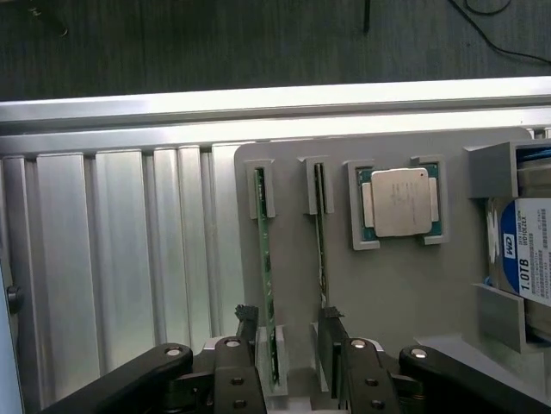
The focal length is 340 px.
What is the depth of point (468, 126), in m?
0.240
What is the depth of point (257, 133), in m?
0.235
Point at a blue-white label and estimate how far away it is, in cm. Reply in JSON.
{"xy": [525, 241], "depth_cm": 19.5}
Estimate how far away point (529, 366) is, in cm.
24.0
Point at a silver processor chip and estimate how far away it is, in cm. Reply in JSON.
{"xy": [400, 190], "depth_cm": 21.7}
